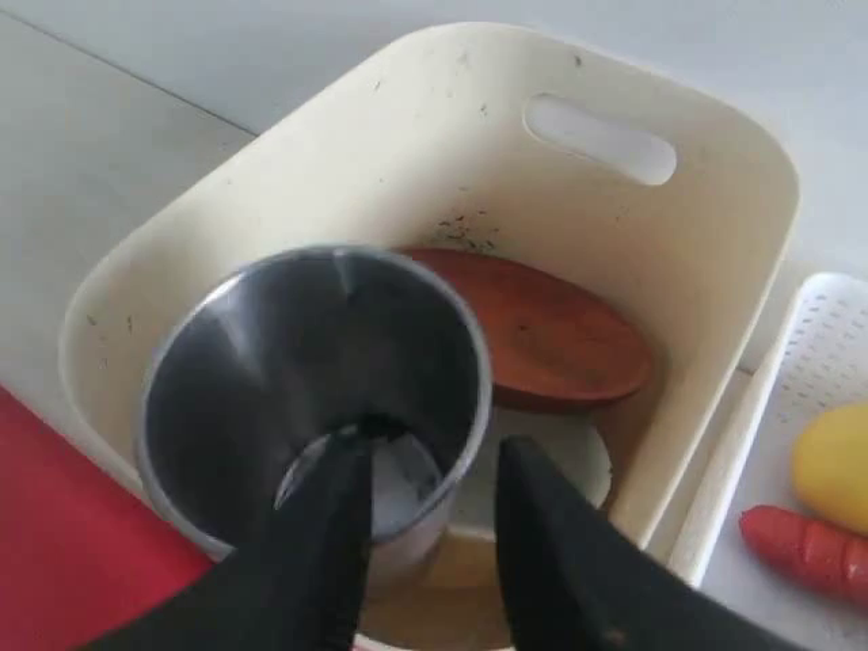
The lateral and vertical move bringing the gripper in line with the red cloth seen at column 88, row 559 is 14.2 cm to the left and 12.5 cm down.
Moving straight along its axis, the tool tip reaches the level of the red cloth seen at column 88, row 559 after 12.5 cm.
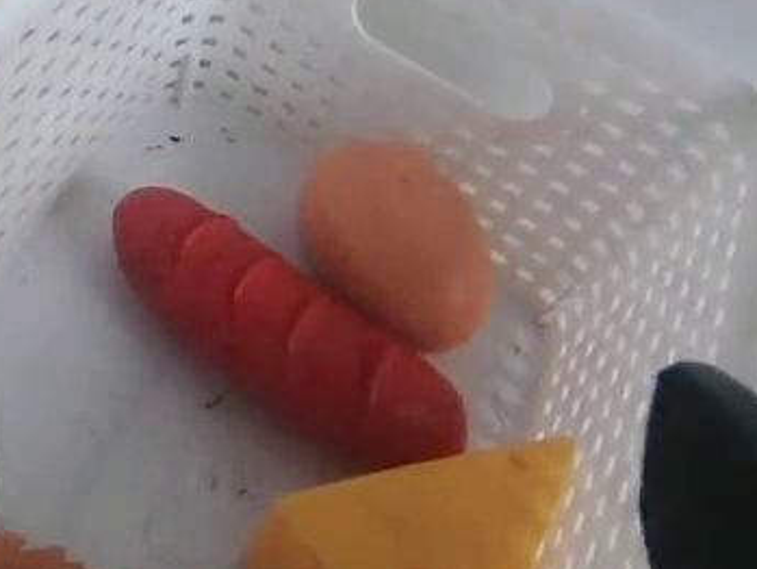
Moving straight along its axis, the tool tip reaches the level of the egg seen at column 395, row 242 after 13.6 cm.
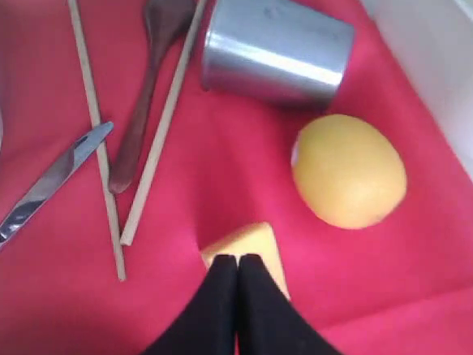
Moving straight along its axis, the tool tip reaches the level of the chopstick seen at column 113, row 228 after 12.1 cm.
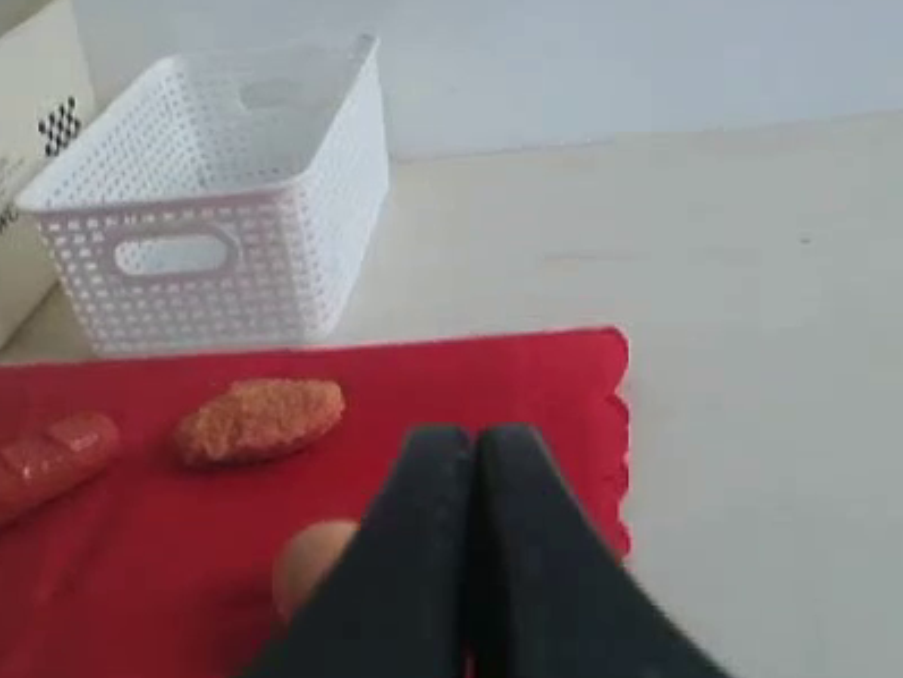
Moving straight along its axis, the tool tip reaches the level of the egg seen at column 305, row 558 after 20.2 cm.
